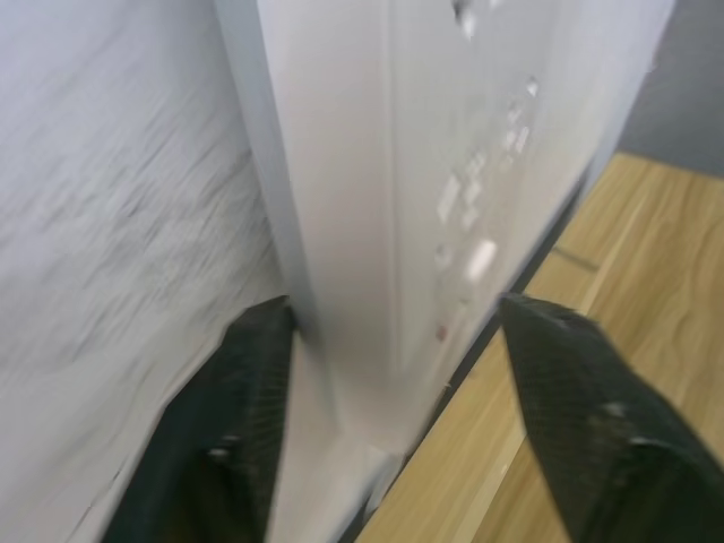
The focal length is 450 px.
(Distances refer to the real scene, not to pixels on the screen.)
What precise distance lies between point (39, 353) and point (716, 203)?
0.605 meters

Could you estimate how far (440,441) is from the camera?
0.304m

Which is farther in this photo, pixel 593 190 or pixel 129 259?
pixel 593 190

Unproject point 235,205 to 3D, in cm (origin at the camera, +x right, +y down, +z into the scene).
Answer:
(-2.5, -1.3, 8.9)

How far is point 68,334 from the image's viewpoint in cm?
7.1

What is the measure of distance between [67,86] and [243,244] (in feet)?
0.141

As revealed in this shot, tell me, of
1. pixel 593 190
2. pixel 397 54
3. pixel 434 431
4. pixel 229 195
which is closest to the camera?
pixel 397 54

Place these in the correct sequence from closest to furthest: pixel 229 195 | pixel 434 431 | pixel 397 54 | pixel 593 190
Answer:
pixel 397 54, pixel 229 195, pixel 434 431, pixel 593 190

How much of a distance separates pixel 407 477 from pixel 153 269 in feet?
0.844

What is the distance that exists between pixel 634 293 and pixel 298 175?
0.409m

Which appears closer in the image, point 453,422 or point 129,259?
point 129,259

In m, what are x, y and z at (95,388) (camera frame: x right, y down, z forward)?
(-0.047, 0.021, 0.079)

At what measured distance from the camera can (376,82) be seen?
6.2 cm

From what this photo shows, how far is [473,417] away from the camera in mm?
315

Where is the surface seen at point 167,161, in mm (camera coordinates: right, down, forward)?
(-32, -18, 74)

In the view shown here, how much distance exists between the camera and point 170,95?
0.229ft

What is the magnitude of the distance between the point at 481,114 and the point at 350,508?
0.215 meters

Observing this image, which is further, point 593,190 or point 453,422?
point 593,190

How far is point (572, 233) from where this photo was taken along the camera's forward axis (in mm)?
451

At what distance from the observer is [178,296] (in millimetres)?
86

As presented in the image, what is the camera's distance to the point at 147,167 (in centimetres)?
7.1

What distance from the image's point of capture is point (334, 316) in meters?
0.085
